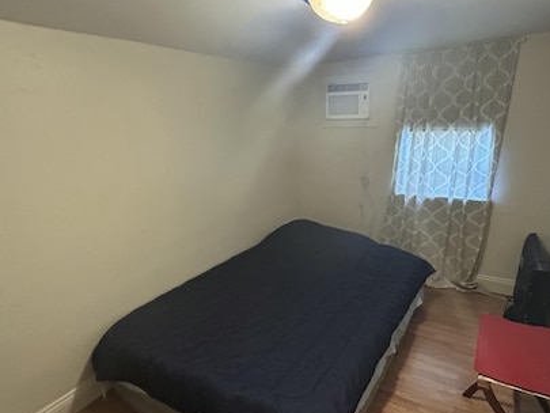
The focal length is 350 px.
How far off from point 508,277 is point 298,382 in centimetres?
241

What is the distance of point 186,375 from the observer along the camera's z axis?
1.57m

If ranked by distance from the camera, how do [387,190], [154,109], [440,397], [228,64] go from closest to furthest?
1. [440,397]
2. [154,109]
3. [228,64]
4. [387,190]

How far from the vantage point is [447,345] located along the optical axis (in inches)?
90.7

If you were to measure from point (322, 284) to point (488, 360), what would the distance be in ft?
3.69

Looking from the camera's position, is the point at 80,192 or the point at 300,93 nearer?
the point at 80,192

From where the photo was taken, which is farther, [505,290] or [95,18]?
[505,290]

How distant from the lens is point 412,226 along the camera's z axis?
318cm

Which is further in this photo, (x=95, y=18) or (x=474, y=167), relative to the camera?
(x=474, y=167)

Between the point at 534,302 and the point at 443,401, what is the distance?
2.80 ft

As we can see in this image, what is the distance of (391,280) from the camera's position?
235 centimetres

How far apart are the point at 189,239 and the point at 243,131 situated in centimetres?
102

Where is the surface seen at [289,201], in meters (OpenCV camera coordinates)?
(0.18, -0.03, 3.70)

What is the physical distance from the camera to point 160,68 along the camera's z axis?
88.2 inches

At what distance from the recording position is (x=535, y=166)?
2611mm

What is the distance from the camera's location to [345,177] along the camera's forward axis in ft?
11.6

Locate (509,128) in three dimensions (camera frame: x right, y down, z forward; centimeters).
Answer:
(188, -61, 266)

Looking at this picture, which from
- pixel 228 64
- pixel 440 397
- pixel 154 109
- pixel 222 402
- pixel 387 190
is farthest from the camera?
pixel 387 190

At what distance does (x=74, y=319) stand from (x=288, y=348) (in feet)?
3.75

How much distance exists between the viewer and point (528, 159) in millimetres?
2627

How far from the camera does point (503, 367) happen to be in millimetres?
1363

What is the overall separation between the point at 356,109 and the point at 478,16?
1.42m

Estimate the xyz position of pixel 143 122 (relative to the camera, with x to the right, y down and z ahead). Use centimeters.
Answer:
(-76, -48, 217)
